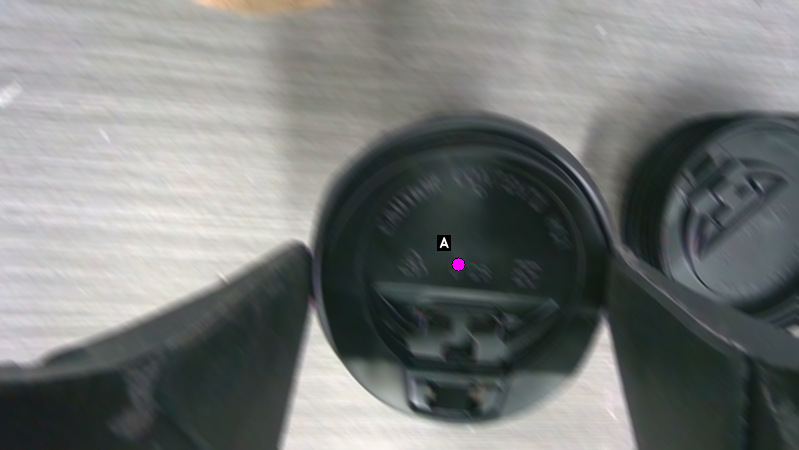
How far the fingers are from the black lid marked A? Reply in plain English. Distance from the fingertips to the black lid marked A: 0.009 m.
